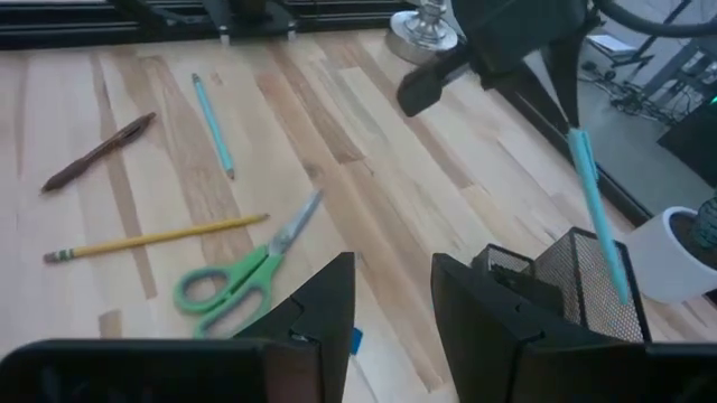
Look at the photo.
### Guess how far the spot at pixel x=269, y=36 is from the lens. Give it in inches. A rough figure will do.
23 inches

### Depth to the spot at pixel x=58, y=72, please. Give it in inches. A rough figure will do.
17 inches

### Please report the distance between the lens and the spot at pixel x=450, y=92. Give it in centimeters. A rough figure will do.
61 centimeters

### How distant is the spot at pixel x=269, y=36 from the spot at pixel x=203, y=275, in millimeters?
418 millimeters

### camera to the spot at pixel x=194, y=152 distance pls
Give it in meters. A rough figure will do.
0.41 meters

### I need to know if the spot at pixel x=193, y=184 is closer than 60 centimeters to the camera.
yes

